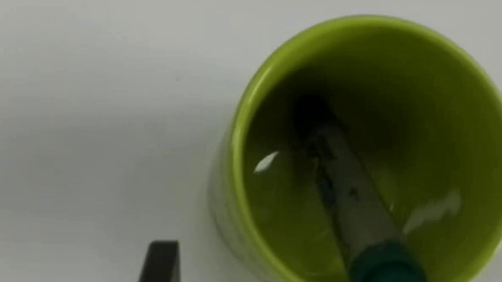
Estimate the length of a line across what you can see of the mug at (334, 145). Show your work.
Physical size ≈ 8.6 cm
Edge pixels: (246, 88), (495, 250)
Apparent size = sqrt((495 - 246)^2 + (250 - 88)^2) = 297 px
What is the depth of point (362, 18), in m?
0.175
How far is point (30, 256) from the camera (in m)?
0.255
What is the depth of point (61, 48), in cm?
26.3
